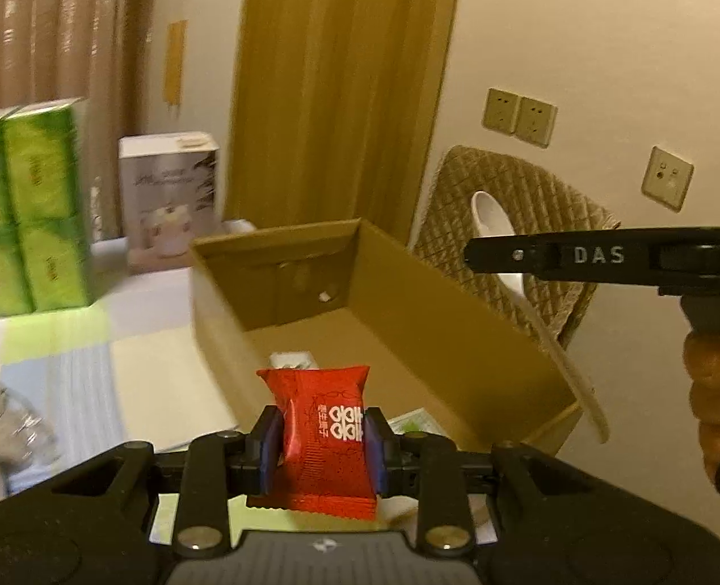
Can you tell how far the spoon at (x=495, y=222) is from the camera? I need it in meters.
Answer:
0.242 meters
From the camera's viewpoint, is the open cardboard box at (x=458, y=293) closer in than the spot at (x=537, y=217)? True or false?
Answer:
true
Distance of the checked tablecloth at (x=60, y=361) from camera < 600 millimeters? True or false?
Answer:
true
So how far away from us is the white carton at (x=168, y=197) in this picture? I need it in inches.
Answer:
20.6 inches
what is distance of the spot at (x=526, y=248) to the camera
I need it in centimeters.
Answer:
17.4 centimeters
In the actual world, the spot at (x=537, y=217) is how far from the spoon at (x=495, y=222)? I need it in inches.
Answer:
22.6 inches
